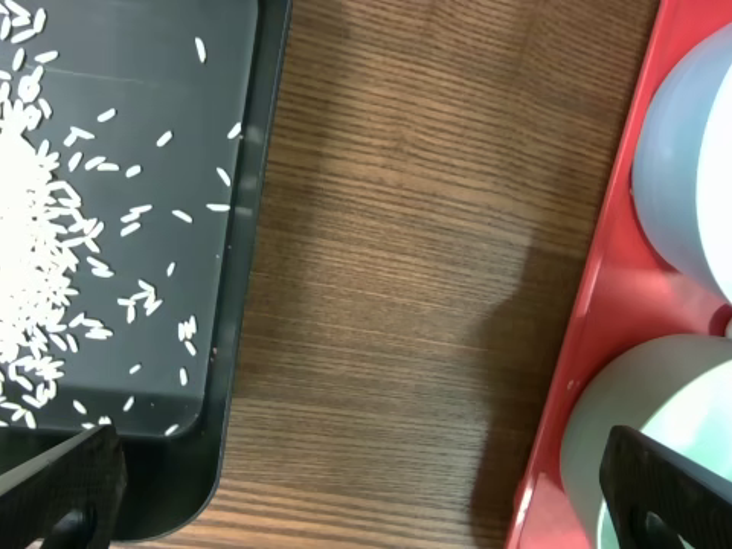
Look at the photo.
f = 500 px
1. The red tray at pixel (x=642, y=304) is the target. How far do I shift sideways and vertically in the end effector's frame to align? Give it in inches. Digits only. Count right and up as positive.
[4.6, -1.2]
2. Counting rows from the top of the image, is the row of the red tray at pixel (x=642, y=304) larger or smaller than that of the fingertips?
smaller
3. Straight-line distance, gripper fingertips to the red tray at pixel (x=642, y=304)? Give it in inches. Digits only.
6.4
